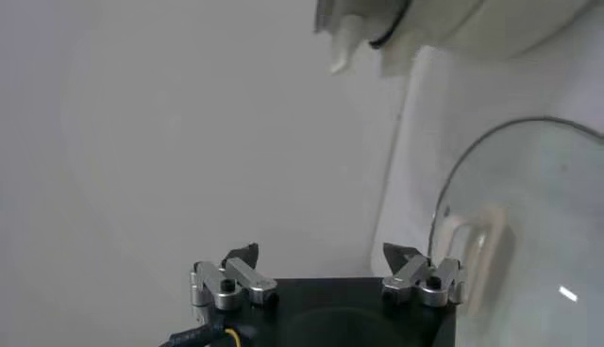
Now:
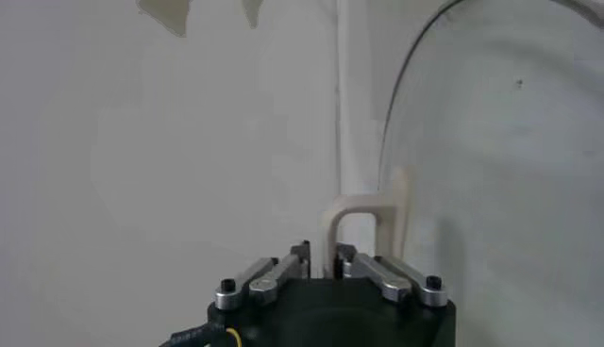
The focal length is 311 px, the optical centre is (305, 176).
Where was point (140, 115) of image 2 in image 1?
[239, 102]
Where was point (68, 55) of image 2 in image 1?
[197, 43]
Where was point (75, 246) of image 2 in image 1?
[160, 195]
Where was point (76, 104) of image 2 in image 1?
[193, 83]
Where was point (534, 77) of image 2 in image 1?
[572, 166]
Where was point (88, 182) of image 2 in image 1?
[184, 146]
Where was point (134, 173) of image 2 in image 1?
[222, 148]
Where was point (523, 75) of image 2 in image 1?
[566, 163]
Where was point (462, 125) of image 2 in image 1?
[519, 178]
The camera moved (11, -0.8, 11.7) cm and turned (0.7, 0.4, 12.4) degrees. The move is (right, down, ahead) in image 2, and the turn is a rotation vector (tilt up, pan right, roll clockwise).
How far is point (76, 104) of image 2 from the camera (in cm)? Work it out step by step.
Match in image 1: (193, 83)
Lens distortion: small
Corrected for the turn = (193, 83) rotated by (-0.7, -0.4, -12.4) degrees = (174, 113)
Shift in x = 174 − 76 = 98 px
Pixels from centre = 174 − 305 = -131 px
Depth = (focal length × move right − pixels from centre × move ahead) / shift = (311 × 11 − (-131) × 11.7) / 98 = (3421 − (-1532.7)) / 98 = 4953.7 / 98 = 50.5 cm
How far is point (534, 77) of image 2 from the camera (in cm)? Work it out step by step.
Match in image 1: (572, 166)
Lens distortion: small
Corrected for the turn = (572, 166) rotated by (-0.7, -0.4, -12.4) degrees = (560, 113)
Shift in y = 113 − 77 = 36 px
Pixels from centre = 113 − 176 = -63 px
Depth = (focal length × move down − pixels from centre × move ahead) / shift = (311 × (-0.8) − (-63) × 11.7) / 36 = (-248.8 − (-737.1)) / 36 = 488.3 / 36 = 13.6 cm
